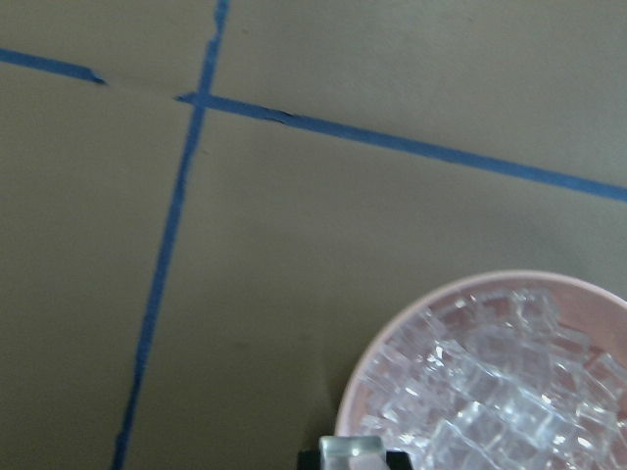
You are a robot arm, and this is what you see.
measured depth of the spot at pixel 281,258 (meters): 0.338
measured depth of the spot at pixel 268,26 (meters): 0.343
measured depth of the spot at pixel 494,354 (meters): 0.283
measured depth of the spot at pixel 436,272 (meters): 0.336
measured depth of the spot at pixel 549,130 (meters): 0.339
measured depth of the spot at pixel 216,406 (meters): 0.335
